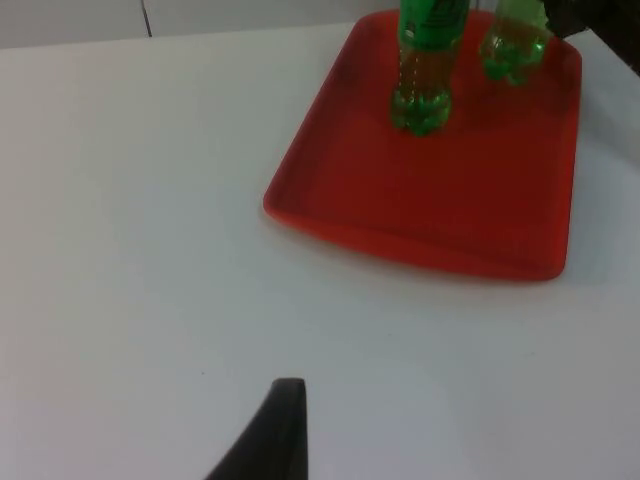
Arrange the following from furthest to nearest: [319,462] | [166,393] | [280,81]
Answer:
[280,81]
[166,393]
[319,462]

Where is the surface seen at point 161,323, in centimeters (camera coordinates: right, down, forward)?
(-12.4, 5.5, 46.9)

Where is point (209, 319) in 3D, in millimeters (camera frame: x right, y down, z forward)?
(-88, 53, 472)

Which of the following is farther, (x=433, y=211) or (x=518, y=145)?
(x=518, y=145)

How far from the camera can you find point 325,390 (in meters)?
0.434

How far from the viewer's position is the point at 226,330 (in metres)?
0.465

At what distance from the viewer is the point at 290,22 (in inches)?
28.84

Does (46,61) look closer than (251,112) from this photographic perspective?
No

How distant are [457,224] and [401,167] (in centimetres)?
8.4

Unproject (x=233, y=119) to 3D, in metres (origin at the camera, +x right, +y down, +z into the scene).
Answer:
(-0.093, -0.135, 0.629)

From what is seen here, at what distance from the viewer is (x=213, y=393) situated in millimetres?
432

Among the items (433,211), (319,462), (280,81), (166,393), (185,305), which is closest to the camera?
(319,462)

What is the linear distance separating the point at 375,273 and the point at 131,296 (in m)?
0.195

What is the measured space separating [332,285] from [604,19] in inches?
12.42

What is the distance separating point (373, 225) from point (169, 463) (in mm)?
250

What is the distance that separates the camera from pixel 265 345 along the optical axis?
0.457m

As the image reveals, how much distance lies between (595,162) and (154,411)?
0.452 m

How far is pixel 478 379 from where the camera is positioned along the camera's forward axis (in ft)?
1.445

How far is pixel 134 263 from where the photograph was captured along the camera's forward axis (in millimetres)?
506

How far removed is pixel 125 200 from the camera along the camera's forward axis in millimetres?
553

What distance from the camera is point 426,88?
22.59 inches

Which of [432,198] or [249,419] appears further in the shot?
[432,198]

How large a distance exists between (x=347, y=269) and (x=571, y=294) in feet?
0.584
